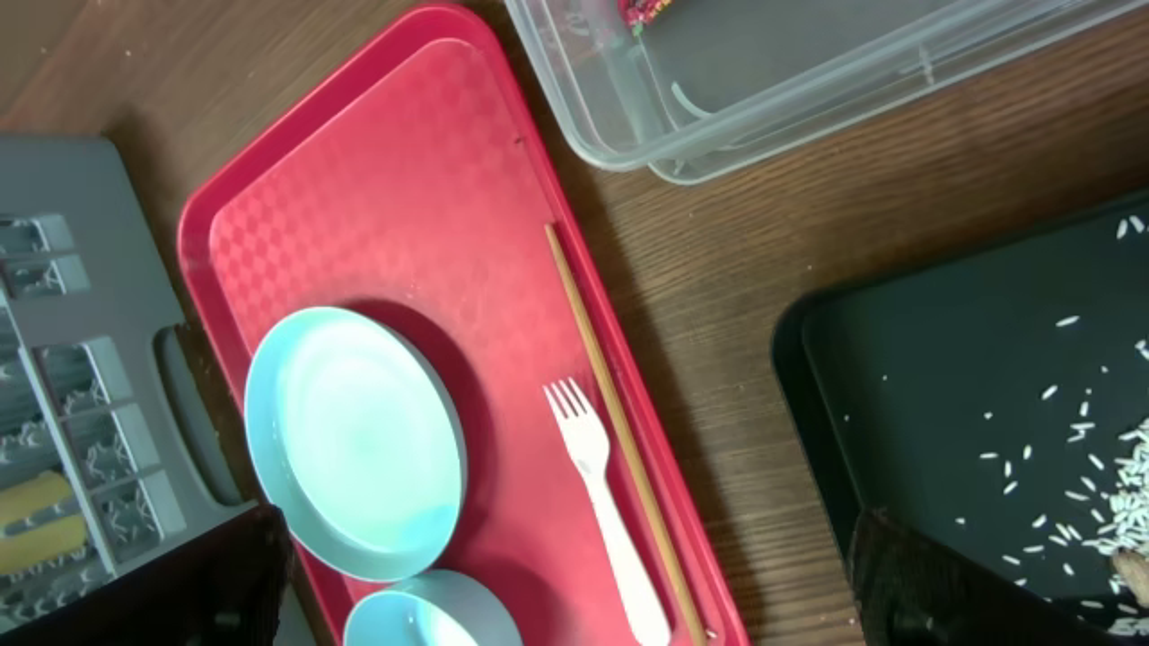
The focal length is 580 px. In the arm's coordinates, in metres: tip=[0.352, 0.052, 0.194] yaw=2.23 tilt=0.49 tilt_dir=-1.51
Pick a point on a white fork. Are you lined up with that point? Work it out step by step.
White fork: pixel (580, 424)
Going straight down, the gripper lands at: (742, 333)
Gap right in the image ≈ -0.080 m
Gap up in the image ≈ -0.057 m
Image right, in the arm's axes = (cos(yaw), sin(yaw)) = (cos(2.23), sin(2.23)) = (-0.612, 0.790)
Image up, in the arm's axes = (-sin(yaw), cos(yaw)) = (-0.790, -0.612)
Move = gap right × image right + gap up × image up = -0.080 × (-0.612, 0.790) + (-0.057) × (-0.790, -0.612) = (0.094, -0.028) m
Goal = tip + move = (0.352, 0.052) + (0.094, -0.028) = (0.446, 0.024) m
Distance to move = √(0.094² + (-0.028)²) = 0.098 m
Lined up (within 0.02 m)? 0.098 ≥ 0.02, so no
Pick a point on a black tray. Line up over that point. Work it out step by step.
Black tray: pixel (916, 350)
Going straight down, the gripper lands at: (742, 333)
Gap right in the image ≈ 0.073 m
Gap up in the image ≈ -0.001 m
Image right, in the arm's axes = (cos(yaw), sin(yaw)) = (cos(2.23), sin(2.23)) = (-0.612, 0.790)
Image up, in the arm's axes = (-sin(yaw), cos(yaw)) = (-0.790, -0.612)
Move = gap right × image right + gap up × image up = 0.073 × (-0.612, 0.790) + (-0.001) × (-0.790, -0.612) = (-0.044, 0.058) m
Goal = tip + move = (0.352, 0.052) + (-0.044, 0.058) = (0.308, 0.110) m
Distance to move = √((-0.044)² + 0.058²) = 0.073 m
Lined up already (within 0.02 m)? 0.073 ≥ 0.02, so no
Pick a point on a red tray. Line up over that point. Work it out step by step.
Red tray: pixel (377, 212)
Going straight down, the gripper lands at: (742, 333)
Gap right in the image ≈ -0.219 m
Gap up in the image ≈ 0.057 m
Image right, in the arm's axes = (cos(yaw), sin(yaw)) = (cos(2.23), sin(2.23)) = (-0.612, 0.790)
Image up, in the arm's axes = (-sin(yaw), cos(yaw)) = (-0.790, -0.612)
Move = gap right × image right + gap up × image up = -0.219 × (-0.612, 0.790) + 0.057 × (-0.790, -0.612) = (0.089, -0.208) m
Goal = tip + move = (0.352, 0.052) + (0.089, -0.208) = (0.441, -0.156) m
Distance to move = √(0.089² + (-0.208)²) = 0.226 m
Lined up already (within 0.02 m)? 0.226 ≥ 0.02, so no
